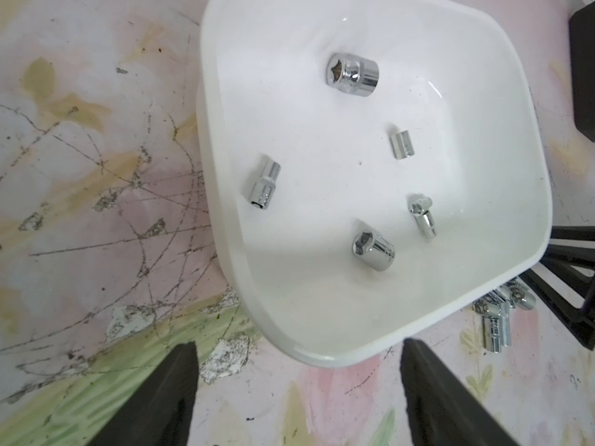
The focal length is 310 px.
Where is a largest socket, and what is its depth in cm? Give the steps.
Pixel: (351, 75)
Opposite edges: (327, 66), (377, 82)
Size in pixels = sqrt((377 - 327)^2 + (82 - 66)^2) = 52 px
True size ≈ 3.7 cm
Distance from the camera = focal length * true size / size in pixels = 310 * 3.7 / 52 = 22.1 cm
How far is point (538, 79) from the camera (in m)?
0.39
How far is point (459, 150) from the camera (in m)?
0.28
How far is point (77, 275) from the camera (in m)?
0.14
